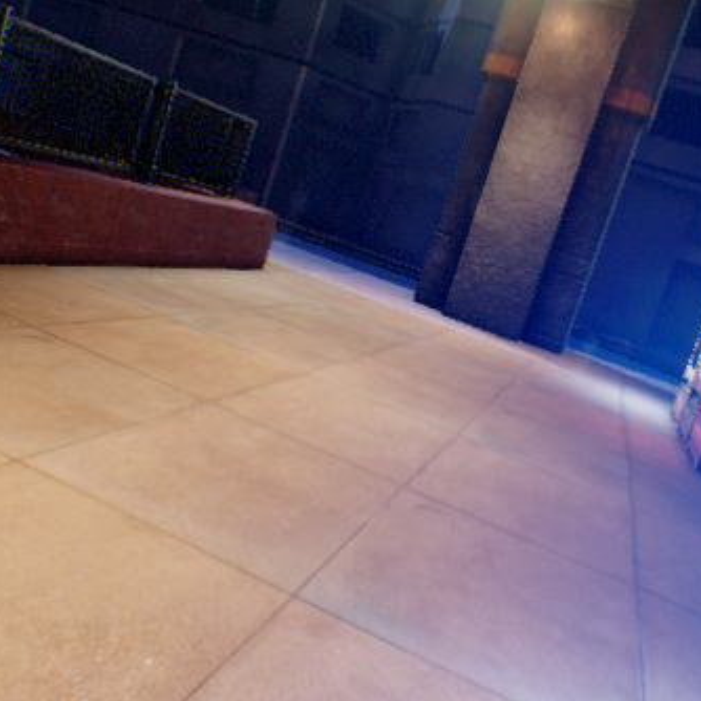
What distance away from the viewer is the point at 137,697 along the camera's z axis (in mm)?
2286

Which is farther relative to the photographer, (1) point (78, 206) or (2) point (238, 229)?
(2) point (238, 229)

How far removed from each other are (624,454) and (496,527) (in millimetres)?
3168

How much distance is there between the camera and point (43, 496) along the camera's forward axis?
3230 mm

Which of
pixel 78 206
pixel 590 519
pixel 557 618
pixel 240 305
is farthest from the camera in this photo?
pixel 240 305

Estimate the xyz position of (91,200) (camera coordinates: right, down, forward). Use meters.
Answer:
(-2.63, -1.59, 7.39)

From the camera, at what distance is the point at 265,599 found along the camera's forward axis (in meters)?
2.91

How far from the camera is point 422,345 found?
29.8 feet

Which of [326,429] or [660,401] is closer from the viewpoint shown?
[326,429]

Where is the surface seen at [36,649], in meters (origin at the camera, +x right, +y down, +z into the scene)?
(-0.96, 0.93, 2.38)

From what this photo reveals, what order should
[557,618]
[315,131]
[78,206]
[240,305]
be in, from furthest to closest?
[315,131], [240,305], [78,206], [557,618]

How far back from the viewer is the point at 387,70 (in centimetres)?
2615

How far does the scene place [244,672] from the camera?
249cm

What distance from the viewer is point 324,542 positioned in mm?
3457

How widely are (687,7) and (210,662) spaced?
41.2 feet

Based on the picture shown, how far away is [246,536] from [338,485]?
897mm

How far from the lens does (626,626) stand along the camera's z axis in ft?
11.2

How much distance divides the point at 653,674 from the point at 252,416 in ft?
9.54

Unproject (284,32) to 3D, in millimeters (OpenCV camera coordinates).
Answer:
(-2399, -12052, 25237)

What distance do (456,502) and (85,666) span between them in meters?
2.49

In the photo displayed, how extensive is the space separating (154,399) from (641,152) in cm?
2070

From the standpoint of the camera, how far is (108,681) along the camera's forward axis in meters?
2.33

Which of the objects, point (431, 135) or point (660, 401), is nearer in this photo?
point (660, 401)
